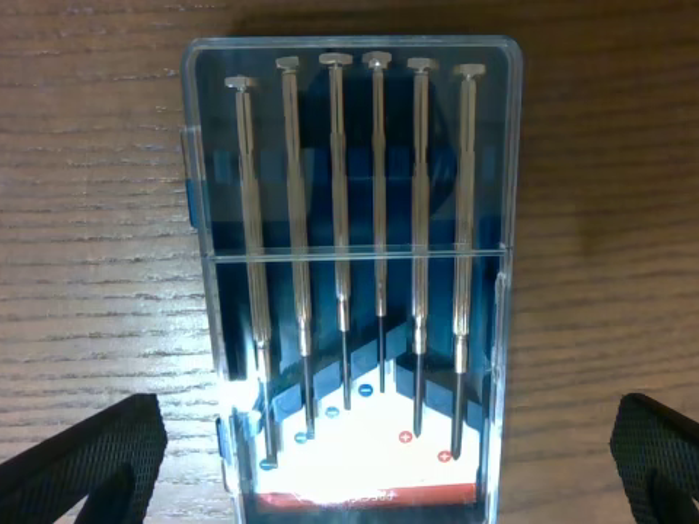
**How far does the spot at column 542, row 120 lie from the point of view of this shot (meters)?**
Around 0.109 m

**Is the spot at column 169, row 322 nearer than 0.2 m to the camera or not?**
Yes

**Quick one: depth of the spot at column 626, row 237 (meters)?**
Around 0.116 m

